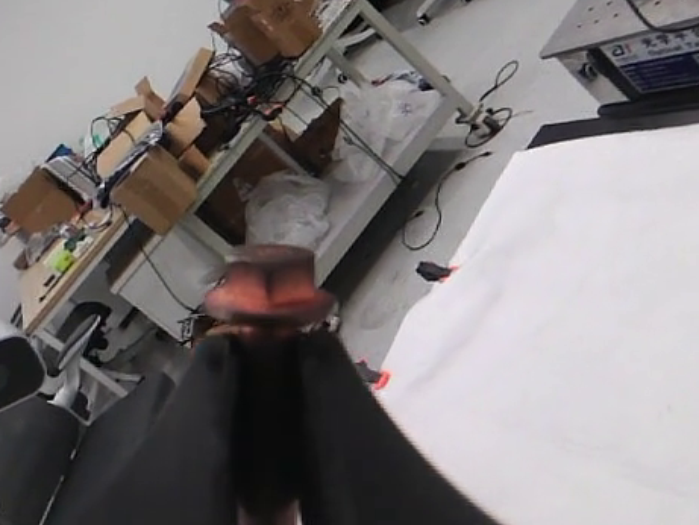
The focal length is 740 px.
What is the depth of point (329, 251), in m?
2.598
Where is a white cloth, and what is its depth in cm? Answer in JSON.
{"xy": [564, 375], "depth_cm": 53.1}
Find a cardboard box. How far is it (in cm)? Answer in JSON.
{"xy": [156, 191], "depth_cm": 240.3}
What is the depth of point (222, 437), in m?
0.088
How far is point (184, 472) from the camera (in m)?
0.079
